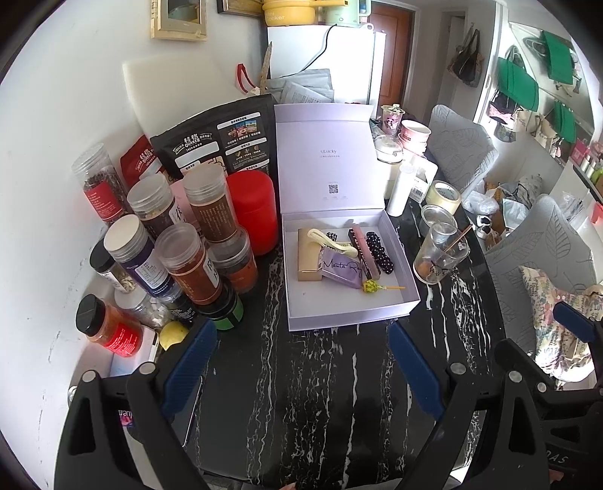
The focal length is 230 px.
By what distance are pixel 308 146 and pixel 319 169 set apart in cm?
6.3

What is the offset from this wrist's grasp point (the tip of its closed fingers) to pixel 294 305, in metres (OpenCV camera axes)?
(-0.010, 0.054, 0.275)

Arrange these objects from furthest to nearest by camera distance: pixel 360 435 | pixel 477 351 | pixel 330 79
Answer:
pixel 330 79, pixel 477 351, pixel 360 435

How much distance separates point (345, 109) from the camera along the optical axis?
0.441m

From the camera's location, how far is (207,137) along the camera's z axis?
1.176 ft

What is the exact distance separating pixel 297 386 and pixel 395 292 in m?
0.248

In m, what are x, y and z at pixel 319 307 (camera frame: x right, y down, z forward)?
(0.033, 0.092, 0.403)

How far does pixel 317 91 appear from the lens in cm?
52.7

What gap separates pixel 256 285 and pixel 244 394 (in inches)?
8.07

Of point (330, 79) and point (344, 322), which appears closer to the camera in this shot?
point (344, 322)

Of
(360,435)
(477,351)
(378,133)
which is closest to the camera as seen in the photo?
(360,435)

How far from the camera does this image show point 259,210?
1.244ft

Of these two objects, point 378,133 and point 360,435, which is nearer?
point 360,435

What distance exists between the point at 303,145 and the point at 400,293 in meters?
0.370

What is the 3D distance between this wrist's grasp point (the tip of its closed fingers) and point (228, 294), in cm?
23.6

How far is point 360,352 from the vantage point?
356 millimetres

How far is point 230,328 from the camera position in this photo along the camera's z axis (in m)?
0.374

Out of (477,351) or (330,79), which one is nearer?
(477,351)

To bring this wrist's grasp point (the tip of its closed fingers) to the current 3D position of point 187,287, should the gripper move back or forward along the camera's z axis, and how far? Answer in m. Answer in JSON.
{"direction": "forward", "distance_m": 0.148}

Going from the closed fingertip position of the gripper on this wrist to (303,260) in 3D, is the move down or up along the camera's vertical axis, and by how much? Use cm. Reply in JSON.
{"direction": "up", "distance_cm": 2.5}

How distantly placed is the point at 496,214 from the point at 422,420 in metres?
1.896

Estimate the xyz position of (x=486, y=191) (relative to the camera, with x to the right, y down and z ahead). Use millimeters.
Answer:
(1749, -602, 1595)

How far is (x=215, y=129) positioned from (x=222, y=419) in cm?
49.8

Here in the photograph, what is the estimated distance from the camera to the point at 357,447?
25.9 cm

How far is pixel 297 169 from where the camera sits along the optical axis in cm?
46.6

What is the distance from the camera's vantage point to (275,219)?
43.7 cm

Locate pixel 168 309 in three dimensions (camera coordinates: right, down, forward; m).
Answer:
(-0.217, 0.089, 0.328)
